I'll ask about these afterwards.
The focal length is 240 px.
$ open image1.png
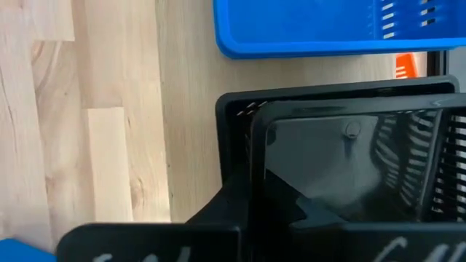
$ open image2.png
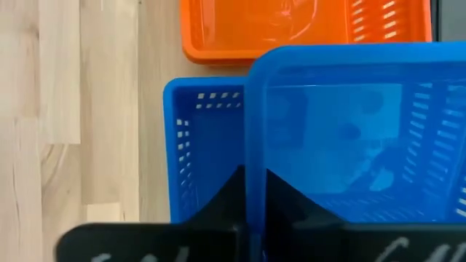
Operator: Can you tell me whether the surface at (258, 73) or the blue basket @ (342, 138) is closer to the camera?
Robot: The surface at (258, 73).
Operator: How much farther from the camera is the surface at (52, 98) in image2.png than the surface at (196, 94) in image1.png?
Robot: 13.1 cm.
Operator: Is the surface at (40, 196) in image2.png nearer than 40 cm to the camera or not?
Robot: Yes.
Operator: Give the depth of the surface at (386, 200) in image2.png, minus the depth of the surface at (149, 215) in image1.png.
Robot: -14.0 cm.
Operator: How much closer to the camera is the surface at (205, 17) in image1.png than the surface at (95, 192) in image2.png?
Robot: 14.3 cm.
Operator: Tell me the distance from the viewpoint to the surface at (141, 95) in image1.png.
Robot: 29.4 cm.
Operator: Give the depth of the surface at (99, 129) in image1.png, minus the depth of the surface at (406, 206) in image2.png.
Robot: 12.2 cm.
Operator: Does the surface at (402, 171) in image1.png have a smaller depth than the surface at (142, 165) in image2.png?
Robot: Yes.
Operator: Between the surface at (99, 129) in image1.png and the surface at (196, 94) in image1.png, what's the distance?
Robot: 18.2 cm.
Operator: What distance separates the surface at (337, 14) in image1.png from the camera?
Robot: 18.5 cm.
